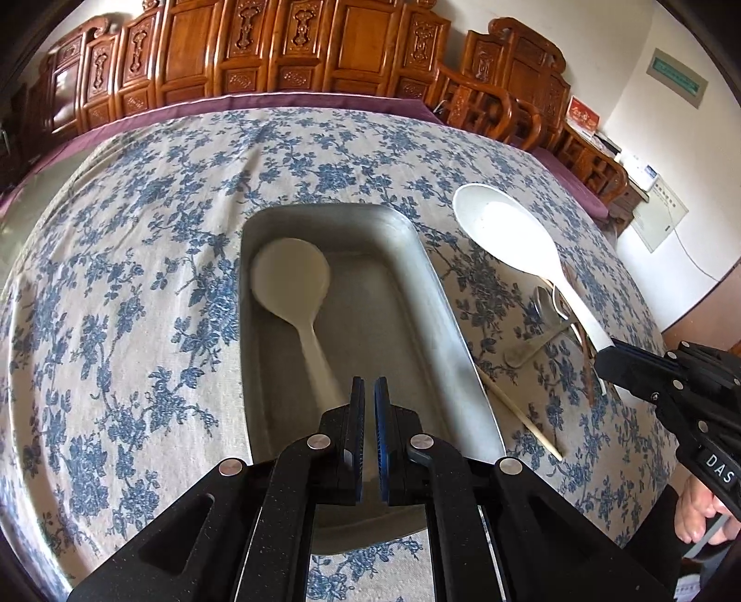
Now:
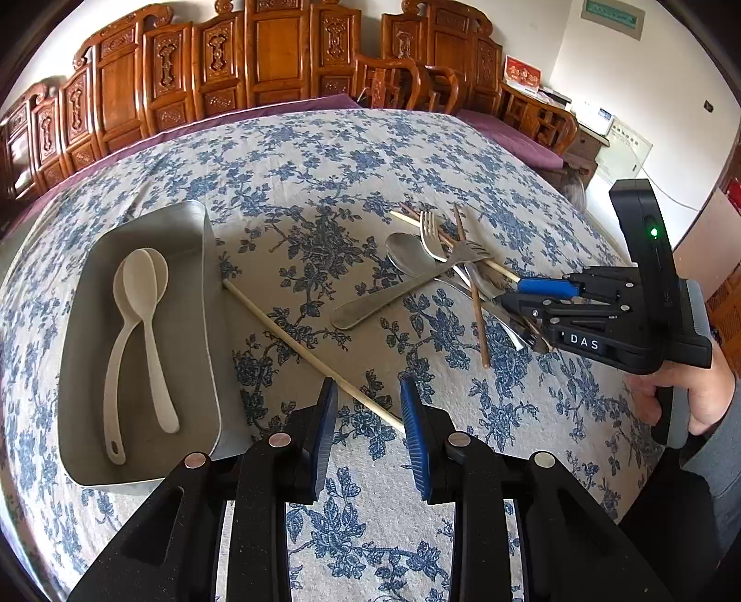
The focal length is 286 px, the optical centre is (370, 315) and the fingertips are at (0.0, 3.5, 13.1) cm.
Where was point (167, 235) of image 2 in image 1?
[336, 231]
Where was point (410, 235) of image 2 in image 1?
[545, 289]
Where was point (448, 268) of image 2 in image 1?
[568, 325]
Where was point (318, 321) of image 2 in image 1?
[495, 357]
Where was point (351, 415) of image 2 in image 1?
[521, 437]
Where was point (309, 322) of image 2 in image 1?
[489, 357]
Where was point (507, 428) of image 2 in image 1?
[595, 450]
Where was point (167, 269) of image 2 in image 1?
[328, 270]
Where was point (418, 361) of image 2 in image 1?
[555, 398]
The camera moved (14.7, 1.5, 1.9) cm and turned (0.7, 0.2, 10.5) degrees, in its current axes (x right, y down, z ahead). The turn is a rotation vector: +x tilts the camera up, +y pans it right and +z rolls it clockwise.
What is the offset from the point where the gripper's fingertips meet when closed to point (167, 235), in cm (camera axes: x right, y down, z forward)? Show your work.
In image 1: (336, 231)
Lens distortion: too large to triangulate
Estimated depth ≈ 20.0 cm
Right of the camera ≈ -18.0 cm
Down from the camera ≈ -7.1 cm
From the fingertips = (right, down, depth) - fingertips = (-18.0, -7.1, 20.0) - (0.0, 3.5, 13.1) = (-18.0, -10.6, 6.9) cm
If I closed now, would that point be between the fingertips? no
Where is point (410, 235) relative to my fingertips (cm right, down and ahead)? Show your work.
In image 1: (545, 289)
Lens distortion: too large to triangulate
Estimated depth ≈ 25.2 cm
Right of the camera ≈ 3.7 cm
Down from the camera ≈ -7.3 cm
From the fingertips = (right, down, depth) - fingertips = (3.7, -7.3, 25.2) - (0.0, 3.5, 13.1) = (3.7, -10.8, 12.1) cm
If I closed now, would that point be between the fingertips? no
